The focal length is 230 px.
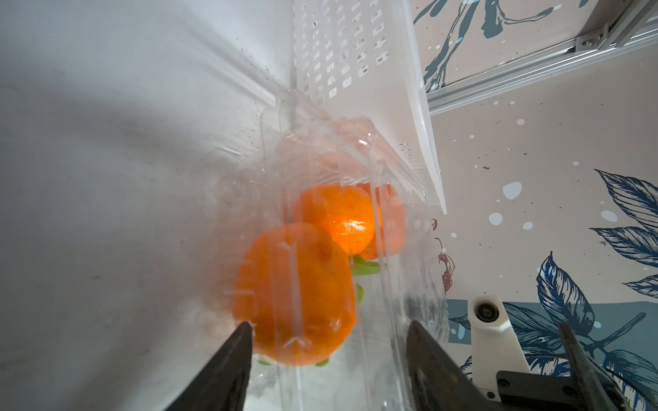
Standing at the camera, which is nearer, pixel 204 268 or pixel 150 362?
pixel 150 362

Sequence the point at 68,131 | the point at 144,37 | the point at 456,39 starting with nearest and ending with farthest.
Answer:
the point at 68,131 → the point at 144,37 → the point at 456,39

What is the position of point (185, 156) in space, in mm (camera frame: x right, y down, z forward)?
(-69, -20, 112)

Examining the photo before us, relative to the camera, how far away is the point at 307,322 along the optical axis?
89mm

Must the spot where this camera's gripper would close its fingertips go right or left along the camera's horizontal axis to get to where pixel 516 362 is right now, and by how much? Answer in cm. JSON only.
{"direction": "right", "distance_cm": 17.1}

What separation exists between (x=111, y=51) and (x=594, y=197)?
634mm

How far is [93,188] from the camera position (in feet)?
0.27

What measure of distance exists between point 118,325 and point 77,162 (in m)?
0.06

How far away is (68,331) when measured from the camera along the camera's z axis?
0.07m

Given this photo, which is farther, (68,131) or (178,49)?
(178,49)

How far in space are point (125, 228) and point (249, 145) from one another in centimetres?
8.2

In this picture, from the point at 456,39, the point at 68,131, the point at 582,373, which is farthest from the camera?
the point at 456,39

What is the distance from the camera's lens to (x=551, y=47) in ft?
1.44

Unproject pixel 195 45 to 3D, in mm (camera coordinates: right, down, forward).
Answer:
(-73, -80, 126)

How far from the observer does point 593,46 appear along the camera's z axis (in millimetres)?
413

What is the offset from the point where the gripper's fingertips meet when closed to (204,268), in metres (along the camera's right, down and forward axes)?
(-0.061, -0.019, 0.018)

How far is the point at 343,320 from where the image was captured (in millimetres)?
94

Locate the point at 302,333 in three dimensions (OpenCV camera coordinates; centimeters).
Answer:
(-1.0, 4.8, 8.9)

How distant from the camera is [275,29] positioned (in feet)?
0.65

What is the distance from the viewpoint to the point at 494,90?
1.641 feet

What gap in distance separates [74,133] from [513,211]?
594 mm

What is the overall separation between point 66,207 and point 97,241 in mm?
13

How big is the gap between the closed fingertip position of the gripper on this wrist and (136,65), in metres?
0.13

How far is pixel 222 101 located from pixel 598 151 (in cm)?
60.7

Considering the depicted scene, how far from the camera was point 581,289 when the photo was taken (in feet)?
1.30

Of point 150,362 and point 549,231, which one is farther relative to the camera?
point 549,231

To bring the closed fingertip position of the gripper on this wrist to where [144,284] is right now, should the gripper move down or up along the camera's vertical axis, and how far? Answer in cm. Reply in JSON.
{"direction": "up", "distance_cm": 1.9}
